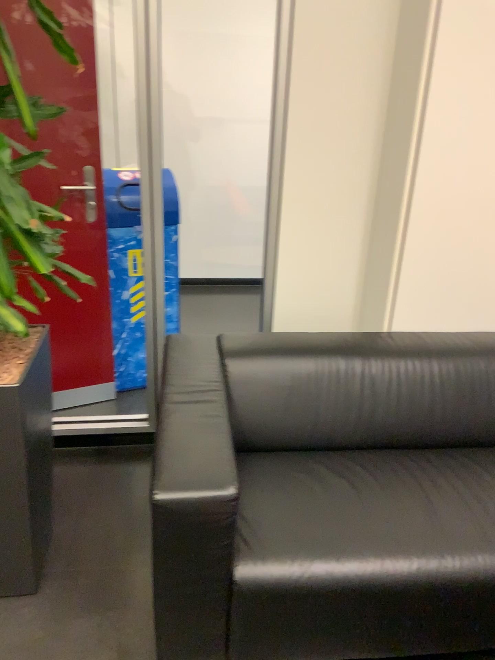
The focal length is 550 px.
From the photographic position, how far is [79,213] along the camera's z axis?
7.40 feet

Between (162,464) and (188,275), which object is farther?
(188,275)

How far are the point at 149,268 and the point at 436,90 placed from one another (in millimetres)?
1151

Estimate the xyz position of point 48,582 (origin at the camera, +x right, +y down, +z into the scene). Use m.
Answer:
(-0.61, 0.80, 1.70)

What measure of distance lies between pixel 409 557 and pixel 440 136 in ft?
4.16

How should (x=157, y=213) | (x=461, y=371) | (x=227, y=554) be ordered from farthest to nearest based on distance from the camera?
(x=157, y=213)
(x=461, y=371)
(x=227, y=554)

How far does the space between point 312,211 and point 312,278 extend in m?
0.26

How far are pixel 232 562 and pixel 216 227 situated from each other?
129 inches

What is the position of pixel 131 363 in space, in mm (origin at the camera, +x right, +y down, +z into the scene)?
(-562, 199, 2688)

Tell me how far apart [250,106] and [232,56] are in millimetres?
343

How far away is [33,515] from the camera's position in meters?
1.61

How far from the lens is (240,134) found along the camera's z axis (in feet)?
13.3

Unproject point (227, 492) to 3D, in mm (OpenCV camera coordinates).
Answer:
(-42, 365, 1184)

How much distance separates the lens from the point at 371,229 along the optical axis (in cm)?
205

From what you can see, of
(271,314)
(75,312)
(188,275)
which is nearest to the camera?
(271,314)

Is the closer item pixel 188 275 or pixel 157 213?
pixel 157 213

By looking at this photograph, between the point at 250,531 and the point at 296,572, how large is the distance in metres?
0.15

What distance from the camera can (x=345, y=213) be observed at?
6.90ft

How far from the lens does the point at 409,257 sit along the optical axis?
75.4 inches

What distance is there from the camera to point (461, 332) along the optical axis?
6.55 feet

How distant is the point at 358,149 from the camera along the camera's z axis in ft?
6.62

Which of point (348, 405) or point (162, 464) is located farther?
point (348, 405)

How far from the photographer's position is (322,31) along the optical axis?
185cm
